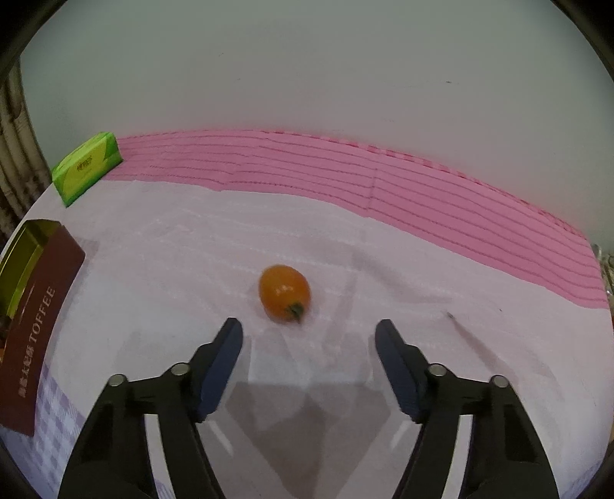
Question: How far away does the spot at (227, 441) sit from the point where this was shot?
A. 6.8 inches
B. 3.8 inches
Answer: B. 3.8 inches

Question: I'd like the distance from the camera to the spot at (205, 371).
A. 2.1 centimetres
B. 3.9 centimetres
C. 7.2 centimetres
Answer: C. 7.2 centimetres

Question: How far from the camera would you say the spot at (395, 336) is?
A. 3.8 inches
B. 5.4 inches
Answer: A. 3.8 inches

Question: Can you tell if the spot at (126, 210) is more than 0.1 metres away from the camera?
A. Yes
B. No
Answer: A. Yes

